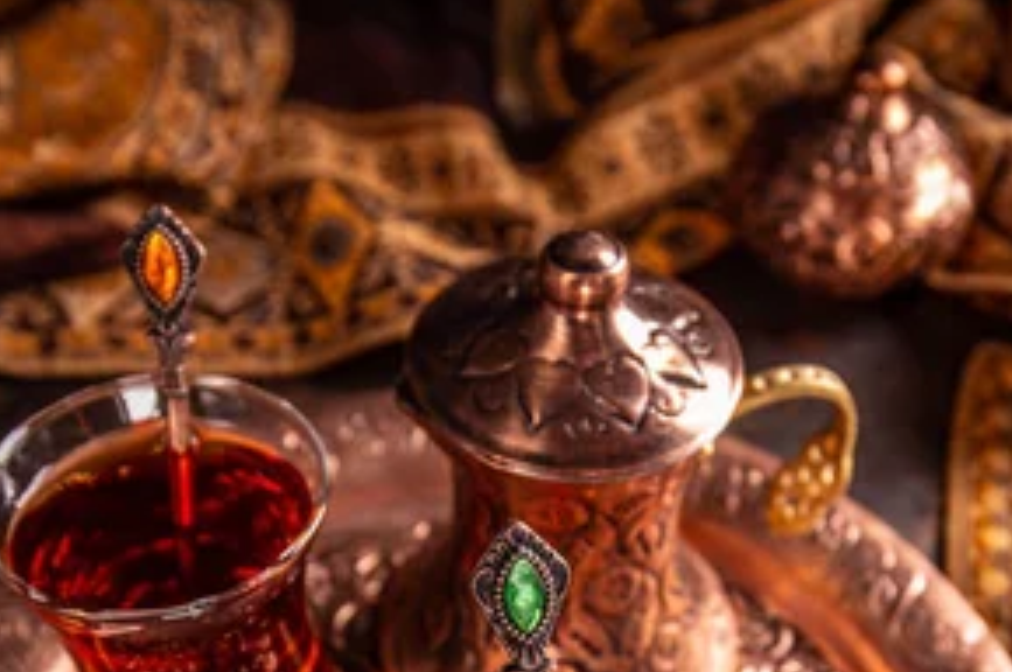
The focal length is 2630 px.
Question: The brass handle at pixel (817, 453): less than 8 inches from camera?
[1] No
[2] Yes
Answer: [1]

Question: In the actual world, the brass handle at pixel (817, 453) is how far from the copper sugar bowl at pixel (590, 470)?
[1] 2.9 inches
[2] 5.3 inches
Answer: [1]

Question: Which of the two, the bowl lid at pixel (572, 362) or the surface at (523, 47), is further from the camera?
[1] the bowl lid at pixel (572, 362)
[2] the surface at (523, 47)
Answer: [2]

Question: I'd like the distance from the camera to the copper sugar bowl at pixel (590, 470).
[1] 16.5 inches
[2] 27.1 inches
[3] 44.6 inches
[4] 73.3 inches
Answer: [1]

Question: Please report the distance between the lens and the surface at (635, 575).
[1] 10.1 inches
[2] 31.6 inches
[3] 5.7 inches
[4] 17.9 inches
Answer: [4]

